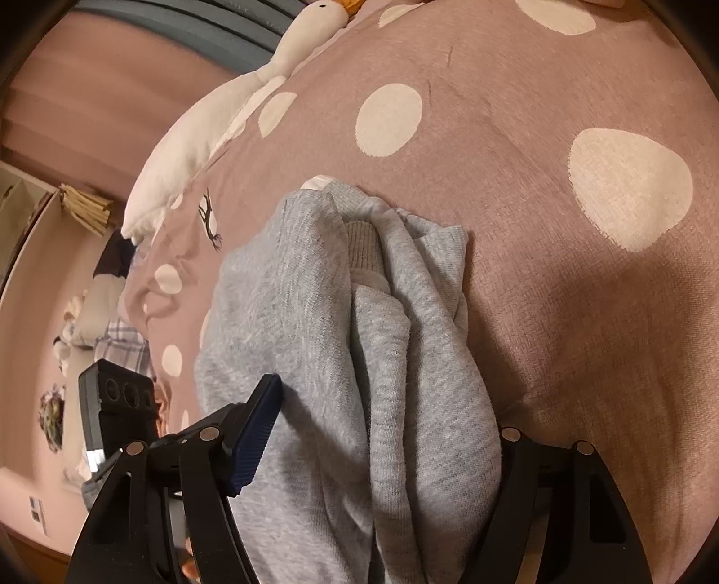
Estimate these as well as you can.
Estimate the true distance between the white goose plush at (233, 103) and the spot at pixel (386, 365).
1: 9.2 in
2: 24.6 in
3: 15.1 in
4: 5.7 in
2: 24.6 in

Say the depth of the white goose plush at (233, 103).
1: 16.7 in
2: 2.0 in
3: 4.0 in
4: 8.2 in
1: 16.7 in

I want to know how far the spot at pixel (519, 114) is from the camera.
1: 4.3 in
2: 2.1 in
1: 4.3 in

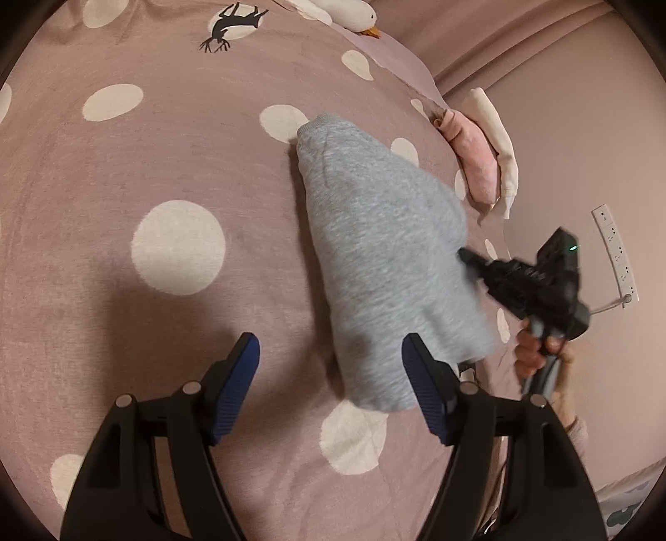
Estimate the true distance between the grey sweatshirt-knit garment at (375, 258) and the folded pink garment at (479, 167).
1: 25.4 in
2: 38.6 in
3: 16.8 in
3: 16.8 in

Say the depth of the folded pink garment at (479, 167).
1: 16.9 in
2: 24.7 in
1: 16.9 in

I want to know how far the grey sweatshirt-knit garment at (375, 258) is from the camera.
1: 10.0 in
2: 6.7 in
2: 6.7 in

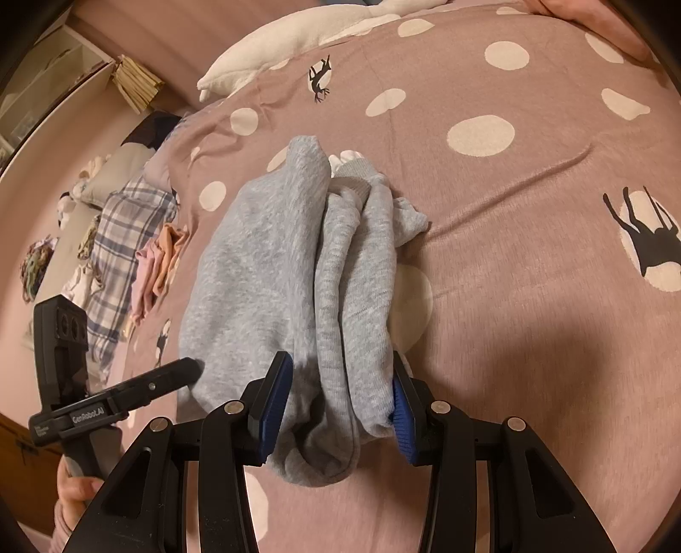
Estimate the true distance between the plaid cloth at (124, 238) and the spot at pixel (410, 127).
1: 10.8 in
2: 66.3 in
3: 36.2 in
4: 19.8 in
3: 36.2 in

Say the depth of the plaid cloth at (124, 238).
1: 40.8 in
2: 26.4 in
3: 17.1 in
2: 26.4 in

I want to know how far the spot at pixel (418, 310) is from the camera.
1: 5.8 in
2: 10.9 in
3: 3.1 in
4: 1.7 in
1: 5.8 in

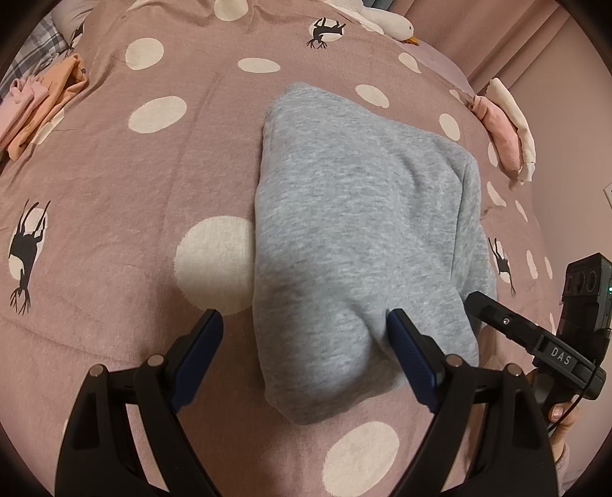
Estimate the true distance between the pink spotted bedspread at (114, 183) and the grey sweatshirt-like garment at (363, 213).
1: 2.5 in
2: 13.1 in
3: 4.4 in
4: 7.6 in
4: 7.6 in

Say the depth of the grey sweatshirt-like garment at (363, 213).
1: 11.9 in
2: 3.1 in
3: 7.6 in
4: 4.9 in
4: 4.9 in

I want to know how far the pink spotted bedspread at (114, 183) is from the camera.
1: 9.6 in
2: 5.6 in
2: 5.6 in

